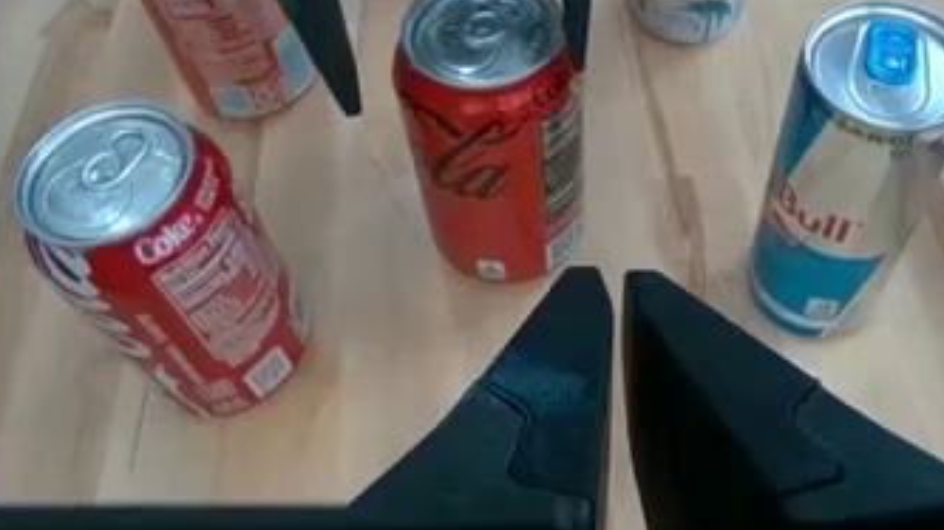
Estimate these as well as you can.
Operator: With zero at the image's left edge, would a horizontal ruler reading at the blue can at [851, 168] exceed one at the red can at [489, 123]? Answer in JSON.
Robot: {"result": "yes"}
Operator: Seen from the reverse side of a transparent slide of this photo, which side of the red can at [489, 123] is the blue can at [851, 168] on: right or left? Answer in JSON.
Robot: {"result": "left"}
